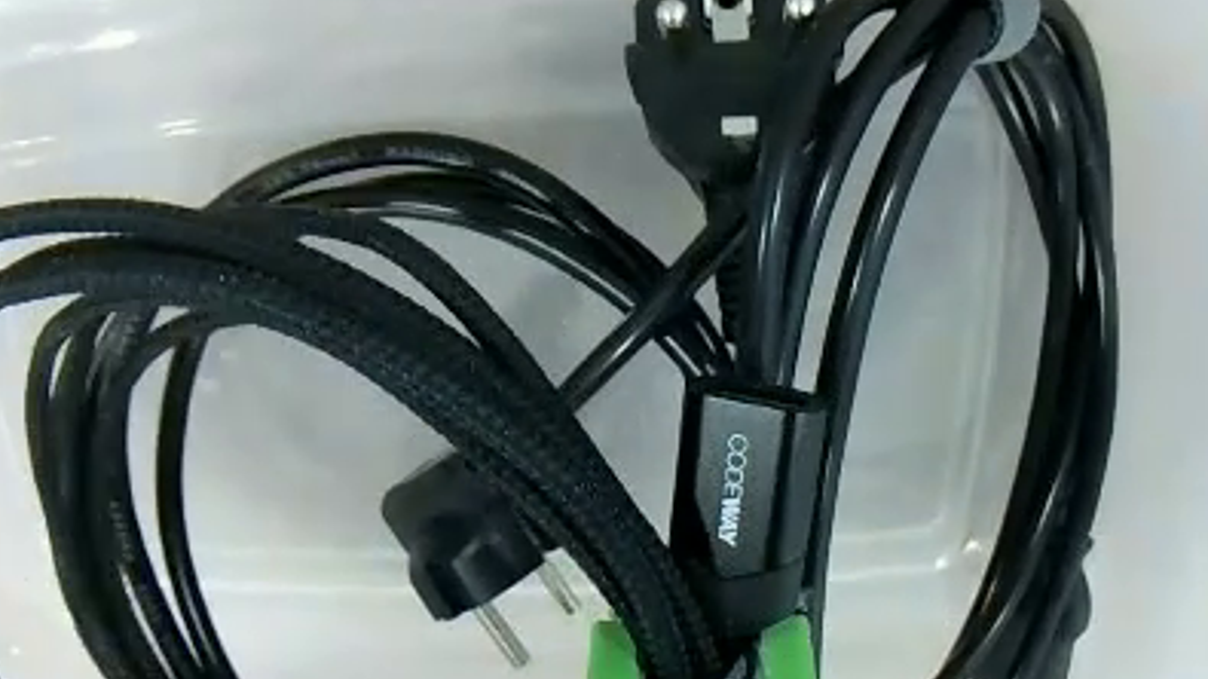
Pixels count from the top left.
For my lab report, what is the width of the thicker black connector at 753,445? 0.018 meters
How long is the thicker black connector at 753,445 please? 0.032 meters
